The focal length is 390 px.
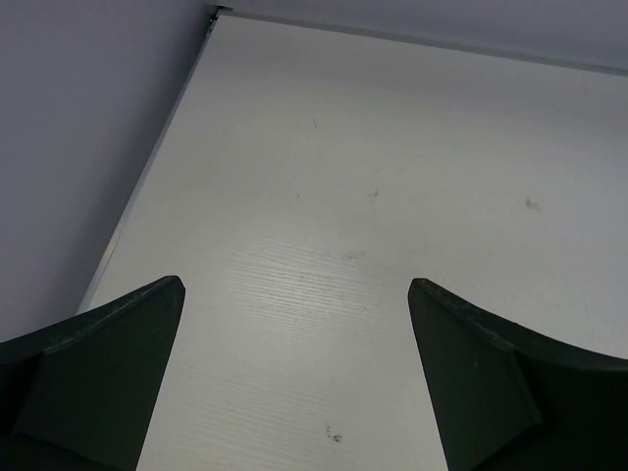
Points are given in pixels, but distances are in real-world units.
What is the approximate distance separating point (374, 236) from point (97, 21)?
37.9cm

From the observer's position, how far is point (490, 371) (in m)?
0.085

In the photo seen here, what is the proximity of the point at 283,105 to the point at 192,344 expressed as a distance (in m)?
0.327

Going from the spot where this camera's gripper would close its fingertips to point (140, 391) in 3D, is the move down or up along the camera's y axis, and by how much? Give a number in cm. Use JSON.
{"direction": "down", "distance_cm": 2.7}

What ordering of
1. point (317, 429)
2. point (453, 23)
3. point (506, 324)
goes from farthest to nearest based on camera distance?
point (453, 23), point (317, 429), point (506, 324)

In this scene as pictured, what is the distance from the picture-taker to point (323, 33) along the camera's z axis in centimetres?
57.5

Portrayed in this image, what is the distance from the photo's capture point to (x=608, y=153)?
0.482m

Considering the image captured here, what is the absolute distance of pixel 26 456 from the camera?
0.071m

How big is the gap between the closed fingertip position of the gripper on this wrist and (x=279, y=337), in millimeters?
259

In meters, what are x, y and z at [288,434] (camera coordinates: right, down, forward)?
(-0.020, 0.180, 0.358)

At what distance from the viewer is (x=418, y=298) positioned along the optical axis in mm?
141

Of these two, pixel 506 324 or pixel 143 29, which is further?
pixel 143 29

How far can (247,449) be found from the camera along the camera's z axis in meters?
0.353

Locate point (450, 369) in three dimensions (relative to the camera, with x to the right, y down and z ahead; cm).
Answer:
(4.0, 3.6, 10.8)

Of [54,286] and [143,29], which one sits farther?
[143,29]

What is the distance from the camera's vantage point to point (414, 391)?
372 millimetres

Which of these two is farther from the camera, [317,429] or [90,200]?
[90,200]

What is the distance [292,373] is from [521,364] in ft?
1.083

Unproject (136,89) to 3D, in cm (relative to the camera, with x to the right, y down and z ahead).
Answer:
(-22.5, -19.8, 49.5)

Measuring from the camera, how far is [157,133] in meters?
0.532

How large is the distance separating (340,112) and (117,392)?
473mm

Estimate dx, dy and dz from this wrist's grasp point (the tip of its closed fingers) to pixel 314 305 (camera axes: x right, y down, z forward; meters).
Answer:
(0.010, 0.051, 0.257)

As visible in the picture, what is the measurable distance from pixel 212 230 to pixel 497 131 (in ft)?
1.263

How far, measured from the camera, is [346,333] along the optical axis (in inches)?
15.55

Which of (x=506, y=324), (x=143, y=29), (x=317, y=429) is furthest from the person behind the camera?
(x=143, y=29)

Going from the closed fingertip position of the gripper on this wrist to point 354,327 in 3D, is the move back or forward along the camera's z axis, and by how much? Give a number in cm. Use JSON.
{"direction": "forward", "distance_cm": 24.8}

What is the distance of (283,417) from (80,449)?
0.305m
